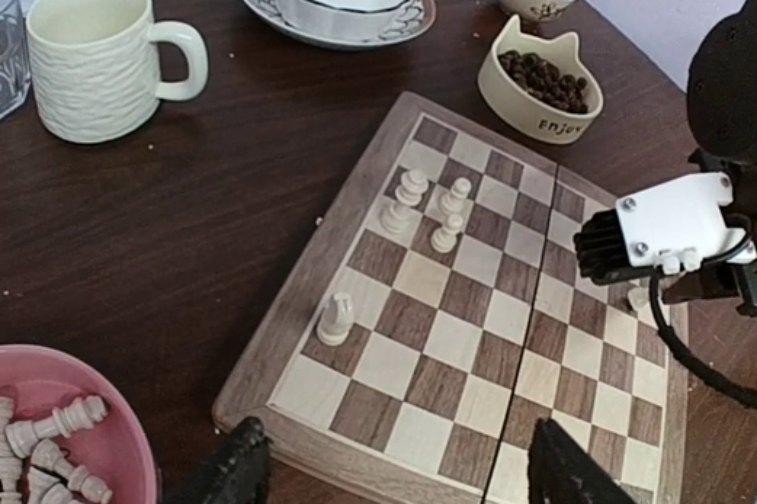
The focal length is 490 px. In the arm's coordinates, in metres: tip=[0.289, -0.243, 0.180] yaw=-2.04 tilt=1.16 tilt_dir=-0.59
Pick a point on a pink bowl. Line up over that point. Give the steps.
Pink bowl: at (41, 376)
Spot straight below the gripper: (309, 500)
Error right in the picture ≈ -0.147 m
Error up in the picture ≈ 0.031 m
Picture right, in the arm's axes = (cos(yaw), sin(yaw)) = (cos(-2.04), sin(-2.04)) = (-0.452, -0.892)
Picture up, in the arm's axes = (-sin(yaw), cos(yaw)) = (0.892, -0.452)
Move = error right × picture right + error up × picture up = -0.147 × (-0.452, -0.892) + 0.031 × (0.892, -0.452) = (0.094, 0.117) m
Target = tip + move = (0.289, -0.243) + (0.094, 0.117) = (0.383, -0.126) m
Length of the move = √(0.094² + 0.117²) = 0.150 m
Already lined up (within 0.02 m)? 0.150 ≥ 0.02, so no
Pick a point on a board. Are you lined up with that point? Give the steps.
Board: at (477, 340)
Spot straight below the gripper: (309, 500)
Error right in the picture ≈ 0.087 m
Error up in the picture ≈ 0.094 m
Picture right, in the arm's axes = (cos(yaw), sin(yaw)) = (cos(-2.04), sin(-2.04)) = (-0.452, -0.892)
Picture up, in the arm's axes = (-sin(yaw), cos(yaw)) = (0.892, -0.452)
Move = error right × picture right + error up × picture up = 0.087 × (-0.452, -0.892) + 0.094 × (0.892, -0.452) = (0.045, -0.120) m
Target = tip + move = (0.289, -0.243) + (0.045, -0.120) = (0.334, -0.363) m
Length of the move = √(0.045² + (-0.120)²) = 0.128 m
Lined up (within 0.02 m)? 0.128 ≥ 0.02, so no
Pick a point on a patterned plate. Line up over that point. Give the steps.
Patterned plate: at (416, 18)
Spot straight below the gripper: (309, 500)
Error right in the picture ≈ 0.050 m
Error up in the picture ≈ 0.422 m
Picture right, in the arm's axes = (cos(yaw), sin(yaw)) = (cos(-2.04), sin(-2.04)) = (-0.452, -0.892)
Picture up, in the arm's axes = (-sin(yaw), cos(yaw)) = (0.892, -0.452)
Move = error right × picture right + error up × picture up = 0.050 × (-0.452, -0.892) + 0.422 × (0.892, -0.452) = (0.354, -0.235) m
Target = tip + move = (0.289, -0.243) + (0.354, -0.235) = (0.643, -0.478) m
Length of the move = √(0.354² + (-0.235)²) = 0.425 m
Already lined up (within 0.02 m)? 0.425 ≥ 0.02, so no
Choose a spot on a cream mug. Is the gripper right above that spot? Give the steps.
Cream mug: at (112, 39)
Spot straight below the gripper: (309, 500)
Error right in the picture ≈ -0.164 m
Error up in the picture ≈ 0.216 m
Picture right, in the arm's axes = (cos(yaw), sin(yaw)) = (cos(-2.04), sin(-2.04)) = (-0.452, -0.892)
Picture up, in the arm's axes = (-sin(yaw), cos(yaw)) = (0.892, -0.452)
Move = error right × picture right + error up × picture up = -0.164 × (-0.452, -0.892) + 0.216 × (0.892, -0.452) = (0.267, 0.049) m
Target = tip + move = (0.289, -0.243) + (0.267, 0.049) = (0.556, -0.194) m
Length of the move = √(0.267² + 0.049²) = 0.271 m
Lined up (within 0.02 m)? 0.271 ≥ 0.02, so no
